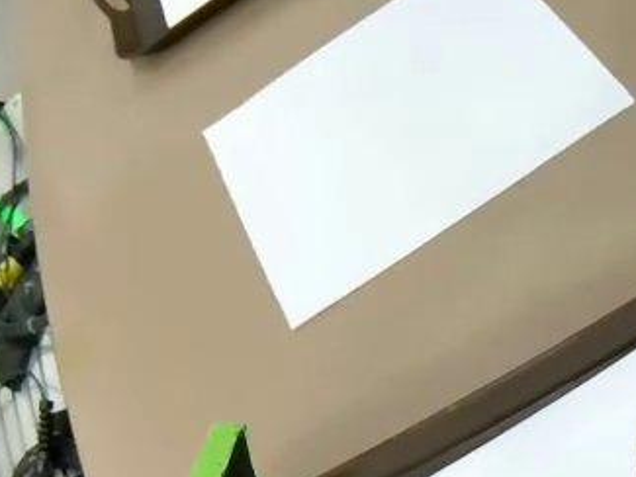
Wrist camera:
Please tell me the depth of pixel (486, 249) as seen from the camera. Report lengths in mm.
464 millimetres.
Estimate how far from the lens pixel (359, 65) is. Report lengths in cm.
56.8 centimetres.
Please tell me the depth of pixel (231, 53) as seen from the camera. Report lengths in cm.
64.1 centimetres.
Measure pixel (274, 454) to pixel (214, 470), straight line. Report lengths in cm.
37.7 centimetres.
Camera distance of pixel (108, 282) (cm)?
61.1 centimetres.
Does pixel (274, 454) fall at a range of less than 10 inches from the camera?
No.
